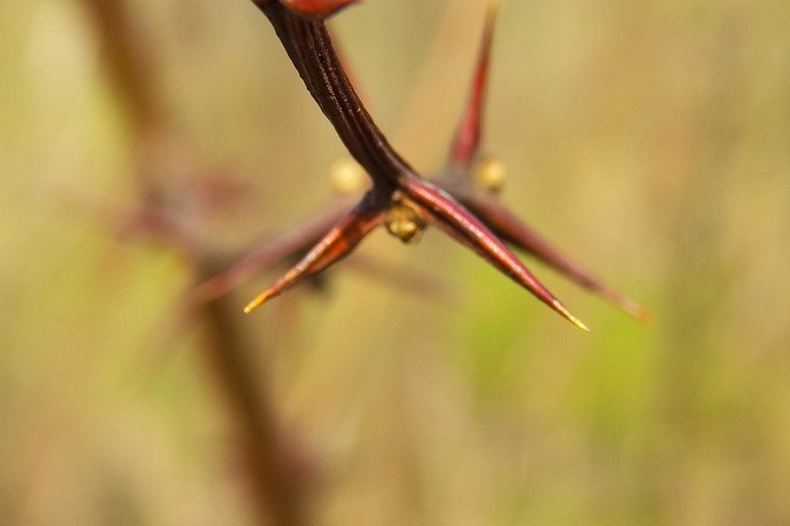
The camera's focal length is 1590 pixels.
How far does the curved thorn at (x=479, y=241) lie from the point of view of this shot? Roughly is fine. 11 cm, roughly.
